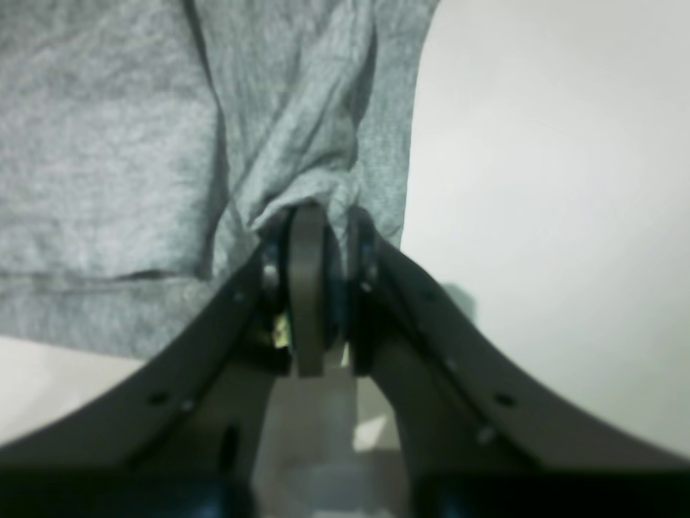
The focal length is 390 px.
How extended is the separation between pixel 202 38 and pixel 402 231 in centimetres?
7.9

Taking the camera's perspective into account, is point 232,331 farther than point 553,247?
No

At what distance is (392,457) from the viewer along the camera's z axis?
122 millimetres

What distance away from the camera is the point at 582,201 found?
0.362 feet

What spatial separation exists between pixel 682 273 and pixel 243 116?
0.133m

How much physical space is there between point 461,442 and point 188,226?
0.088 m

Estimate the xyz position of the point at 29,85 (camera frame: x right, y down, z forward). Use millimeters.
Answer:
(-95, -52, 120)

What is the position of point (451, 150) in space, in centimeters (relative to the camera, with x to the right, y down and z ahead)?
(3.1, -3.1, 11.2)

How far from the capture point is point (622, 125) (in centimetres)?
10.8

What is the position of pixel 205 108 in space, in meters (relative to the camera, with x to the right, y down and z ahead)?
(-0.039, -0.042, 0.112)

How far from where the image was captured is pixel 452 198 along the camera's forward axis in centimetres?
11.3

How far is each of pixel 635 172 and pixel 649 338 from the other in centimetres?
4.8

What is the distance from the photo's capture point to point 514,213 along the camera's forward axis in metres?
0.112

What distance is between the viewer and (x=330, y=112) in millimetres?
107

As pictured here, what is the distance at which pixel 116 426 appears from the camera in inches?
2.08

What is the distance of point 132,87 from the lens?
0.115 meters

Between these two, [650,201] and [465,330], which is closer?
[465,330]

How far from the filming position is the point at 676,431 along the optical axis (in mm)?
112

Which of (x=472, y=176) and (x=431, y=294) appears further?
(x=472, y=176)

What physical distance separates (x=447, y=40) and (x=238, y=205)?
0.075 m

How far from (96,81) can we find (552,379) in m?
0.161
